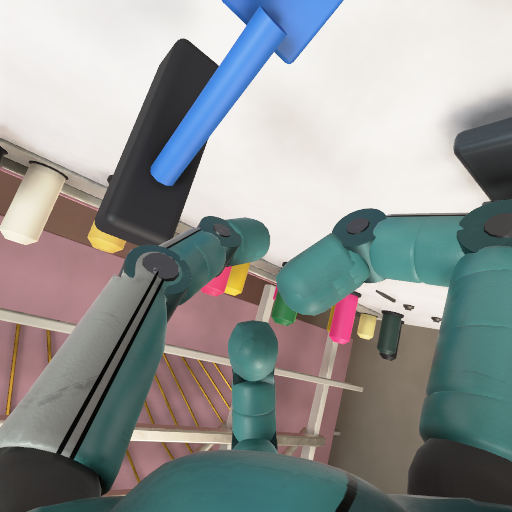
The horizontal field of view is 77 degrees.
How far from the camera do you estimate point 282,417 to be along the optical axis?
241.0 centimetres

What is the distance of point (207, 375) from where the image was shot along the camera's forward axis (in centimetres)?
201.8

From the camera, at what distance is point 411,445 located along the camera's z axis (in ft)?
9.82

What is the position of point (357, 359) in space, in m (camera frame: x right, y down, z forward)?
(1.179, 1.202, 3.721)

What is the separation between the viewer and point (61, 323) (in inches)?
42.94

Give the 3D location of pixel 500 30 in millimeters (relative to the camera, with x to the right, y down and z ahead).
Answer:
(196, -181, 257)

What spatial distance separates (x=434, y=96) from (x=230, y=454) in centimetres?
40.0

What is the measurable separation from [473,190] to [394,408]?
3376 mm

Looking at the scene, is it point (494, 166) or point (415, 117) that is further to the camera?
point (415, 117)

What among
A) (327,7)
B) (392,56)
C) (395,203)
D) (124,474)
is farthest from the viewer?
(124,474)

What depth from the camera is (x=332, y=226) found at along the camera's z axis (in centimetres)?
75.3

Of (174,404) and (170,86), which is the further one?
(174,404)

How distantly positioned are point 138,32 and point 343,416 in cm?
400.1

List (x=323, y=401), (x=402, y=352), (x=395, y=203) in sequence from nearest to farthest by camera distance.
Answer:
(x=395, y=203), (x=323, y=401), (x=402, y=352)

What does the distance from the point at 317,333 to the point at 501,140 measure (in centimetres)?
247.5

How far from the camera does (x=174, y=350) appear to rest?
1.33m

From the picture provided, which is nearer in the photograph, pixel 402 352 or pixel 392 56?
pixel 392 56

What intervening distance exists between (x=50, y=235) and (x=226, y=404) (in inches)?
56.89

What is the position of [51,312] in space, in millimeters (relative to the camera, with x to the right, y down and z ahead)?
(-986, 272, 1544)

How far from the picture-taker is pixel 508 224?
0.07 m

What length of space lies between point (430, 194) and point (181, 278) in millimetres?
527

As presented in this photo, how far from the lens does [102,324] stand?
66mm

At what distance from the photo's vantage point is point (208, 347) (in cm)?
204.6
